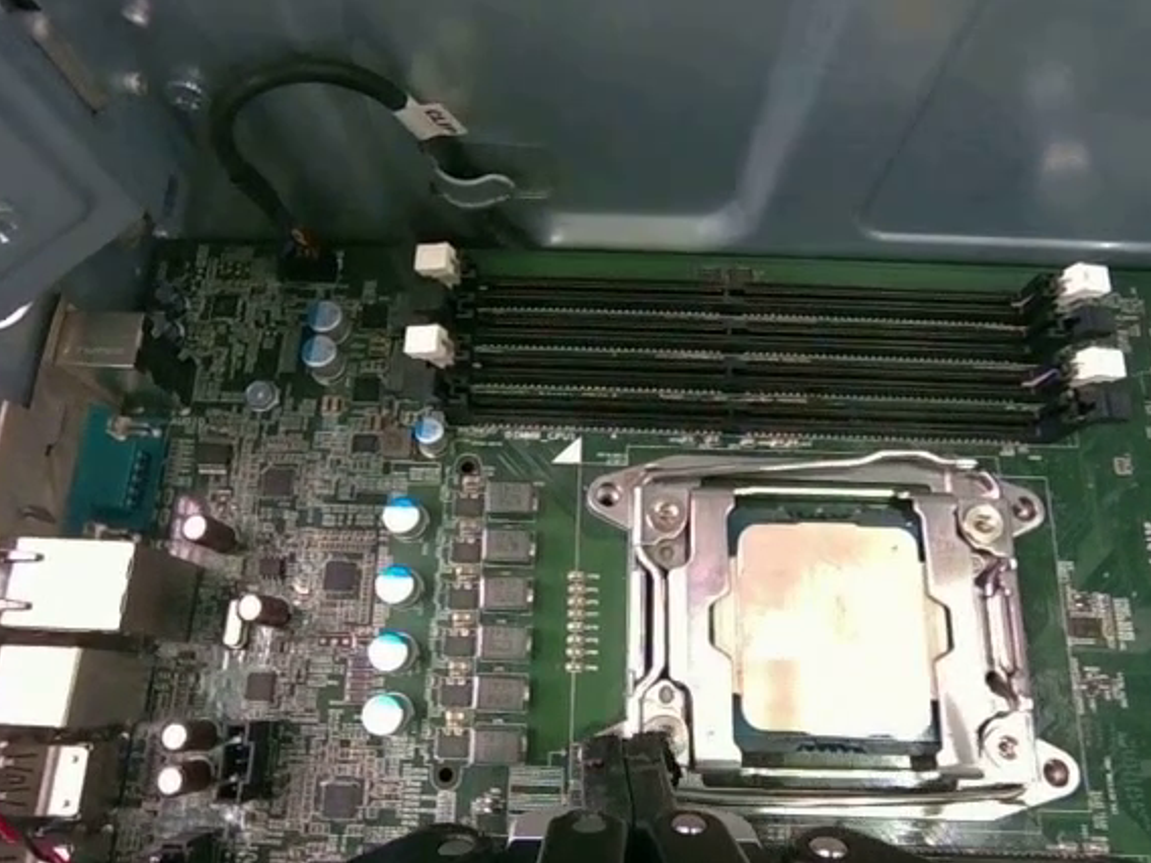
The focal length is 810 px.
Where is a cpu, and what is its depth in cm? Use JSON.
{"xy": [829, 629], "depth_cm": 16.6}
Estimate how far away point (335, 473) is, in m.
0.18
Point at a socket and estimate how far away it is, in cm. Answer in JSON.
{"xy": [1012, 633], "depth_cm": 16.8}
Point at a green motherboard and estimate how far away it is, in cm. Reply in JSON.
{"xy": [533, 570], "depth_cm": 17.7}
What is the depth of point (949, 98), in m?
0.15
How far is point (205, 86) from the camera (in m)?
0.15
